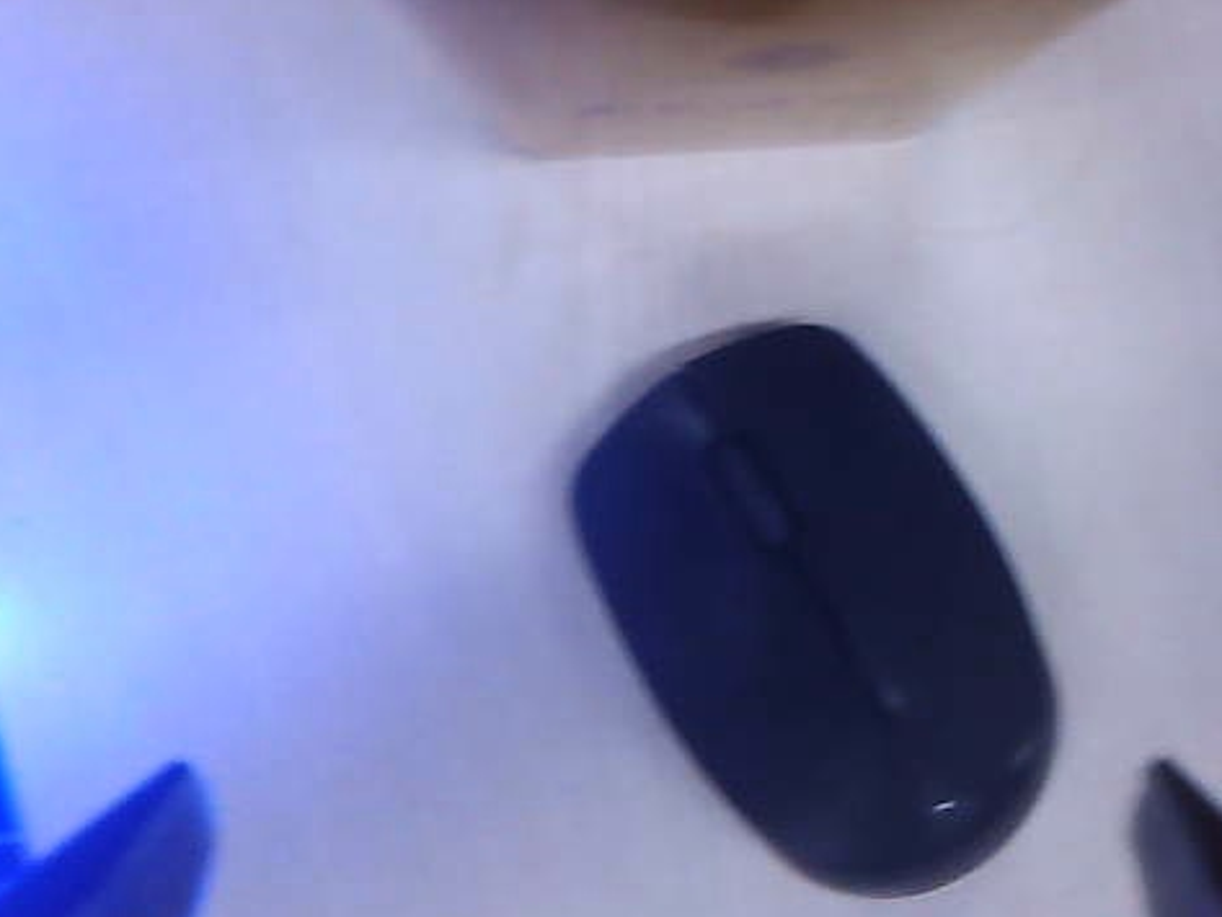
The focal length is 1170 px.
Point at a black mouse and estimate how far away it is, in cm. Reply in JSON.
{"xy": [804, 577], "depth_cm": 18.7}
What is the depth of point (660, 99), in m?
0.16
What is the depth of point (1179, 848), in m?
0.08
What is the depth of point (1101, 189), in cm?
22.2
